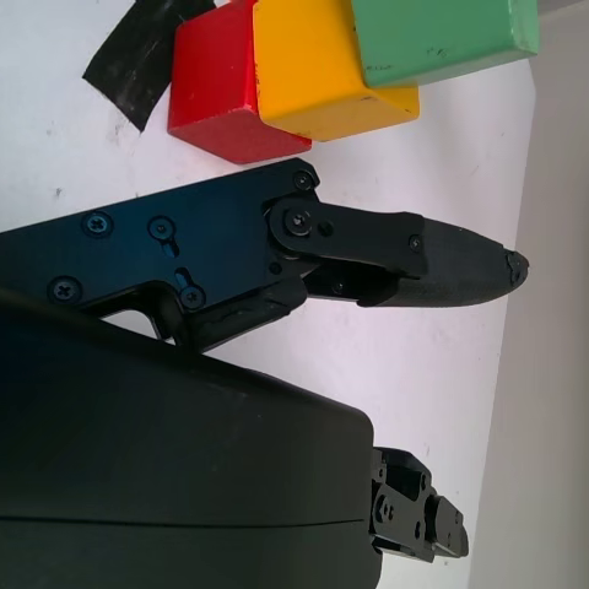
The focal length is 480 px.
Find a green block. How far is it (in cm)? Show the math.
Location: (417, 42)
Edge pixels: (360, 44), (538, 44)
Size in the image = 538 − 360 = 178 px
True size ≈ 6.2 cm
Distance = focal length × true size / size in the image = 480 × 6.2 / 178 = 16.7 cm
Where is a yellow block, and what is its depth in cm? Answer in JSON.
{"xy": [314, 97], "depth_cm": 17.8}
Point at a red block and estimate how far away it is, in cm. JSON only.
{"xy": [214, 107], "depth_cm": 19.7}
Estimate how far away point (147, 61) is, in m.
0.206
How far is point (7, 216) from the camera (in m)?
0.160
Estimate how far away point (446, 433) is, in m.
0.516
